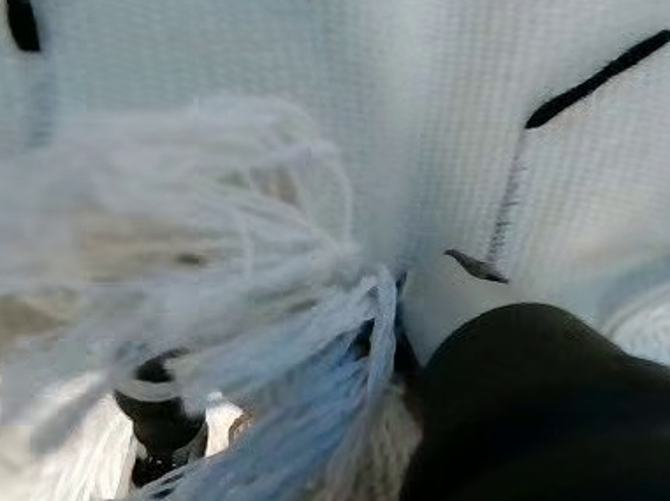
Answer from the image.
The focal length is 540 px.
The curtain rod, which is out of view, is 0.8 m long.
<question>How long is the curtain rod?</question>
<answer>The curtain rod is 0.8 m long.</answer>
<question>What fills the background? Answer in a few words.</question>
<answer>Pale woven fabric</answer>
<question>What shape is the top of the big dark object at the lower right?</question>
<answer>Its top is rounded, like a dome.</answer>
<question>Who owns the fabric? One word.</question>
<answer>Unknown</answer>
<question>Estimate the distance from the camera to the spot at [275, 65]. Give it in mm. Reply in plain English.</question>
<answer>Looks like 114 millimeters.</answer>
